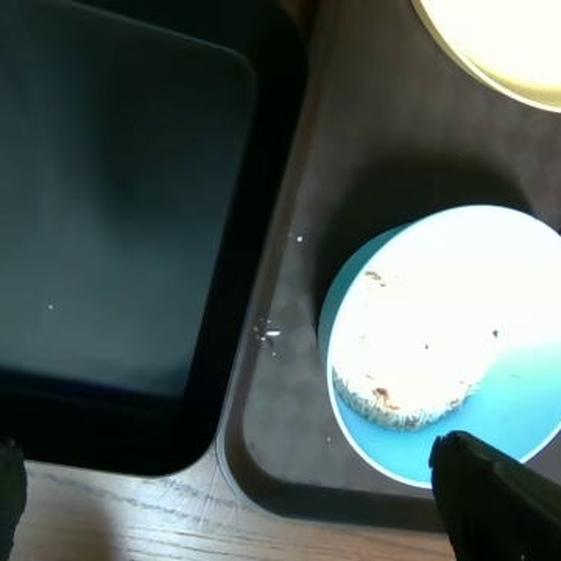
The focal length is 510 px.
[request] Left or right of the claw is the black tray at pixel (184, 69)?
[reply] Left
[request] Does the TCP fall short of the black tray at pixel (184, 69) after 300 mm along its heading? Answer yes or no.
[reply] No
